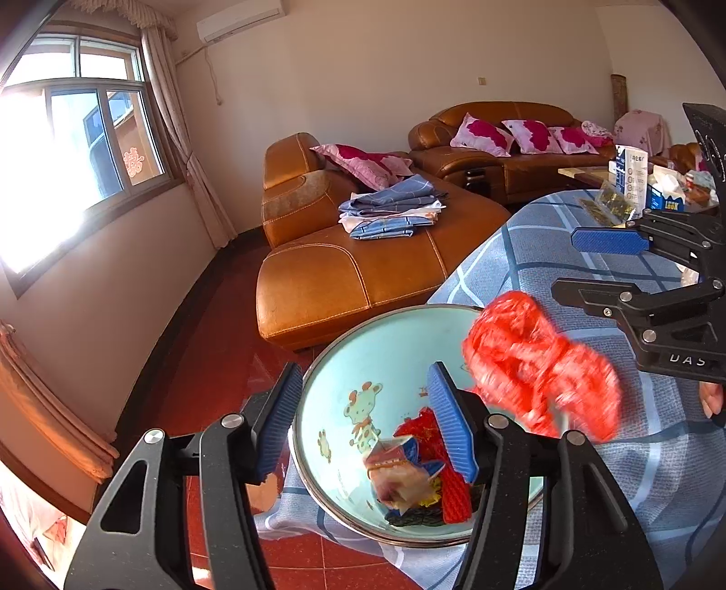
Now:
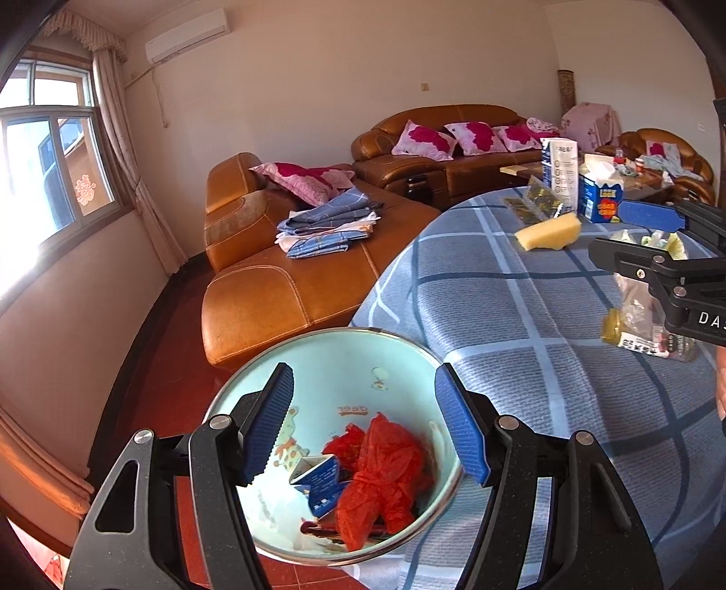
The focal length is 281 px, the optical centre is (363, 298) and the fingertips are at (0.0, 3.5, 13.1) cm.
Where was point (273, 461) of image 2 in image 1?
[349, 440]
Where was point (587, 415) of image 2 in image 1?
[669, 397]
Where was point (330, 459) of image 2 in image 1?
[409, 440]
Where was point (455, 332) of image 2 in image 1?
[559, 316]
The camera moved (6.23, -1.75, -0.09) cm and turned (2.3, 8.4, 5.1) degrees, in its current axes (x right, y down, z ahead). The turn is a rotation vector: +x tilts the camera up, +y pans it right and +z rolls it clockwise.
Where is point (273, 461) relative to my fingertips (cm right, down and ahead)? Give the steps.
Same point in image 1: (349, 440)
Lens distortion: too large to triangulate
Estimated depth ≈ 27.1 cm
Right of the camera ≈ -10.3 cm
Down from the camera ≈ 18.8 cm
Offset = (right, down, depth) - fingertips = (-10.3, 18.8, 27.1) - (0.0, 3.5, 13.1) = (-10.3, 15.3, 14.0) cm
Between the fingers? no
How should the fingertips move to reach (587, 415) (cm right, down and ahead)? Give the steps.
Same point in image 1: (669, 397)
Lens distortion: large, but it has little effect on this depth
Corrected for the turn = (669, 397) rotated by (-2.3, -8.4, -5.1) degrees = (600, 373)
Shift in y = 373 - 415 = -42 px
Pixels from centre = 373 - 298 = 75 px
Depth = (focal length · move down - pixels from centre · move ahead) / shift = (281 · (-1.75) - 75 · (-0.09)) / (-42) = (-491.75 - (-6.75)) / (-42) = -485 / (-42) = 11.5 cm
Right of the camera ≈ 13.2 cm
Down from the camera ≈ 7.0 cm
Offset = (right, down, depth) - fingertips = (13.2, 7.0, 11.5) - (0.0, 3.5, 13.1) = (13.2, 3.5, -1.6) cm
Between the fingers? no
